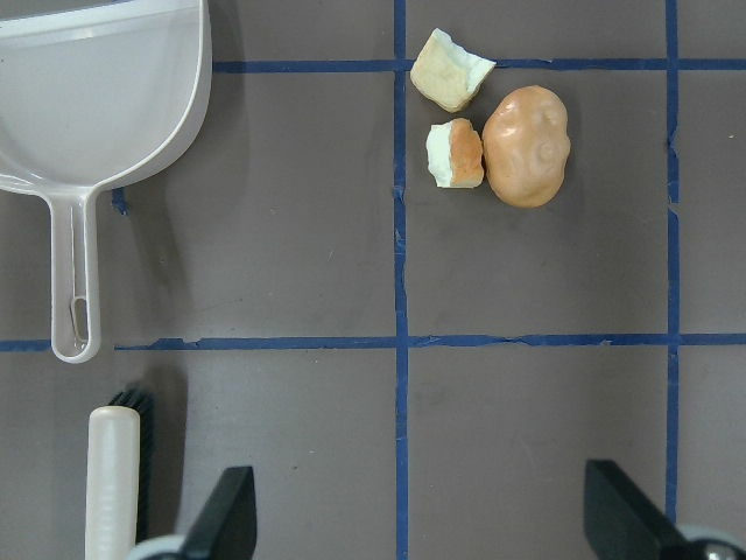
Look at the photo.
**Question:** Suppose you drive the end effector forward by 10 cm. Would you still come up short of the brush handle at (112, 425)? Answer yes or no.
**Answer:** Yes.

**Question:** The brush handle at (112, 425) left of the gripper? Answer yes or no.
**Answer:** Yes.

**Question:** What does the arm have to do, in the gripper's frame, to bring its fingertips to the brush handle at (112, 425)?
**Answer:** Left by 21.6 cm, down by 8.3 cm, forward by 25.0 cm.

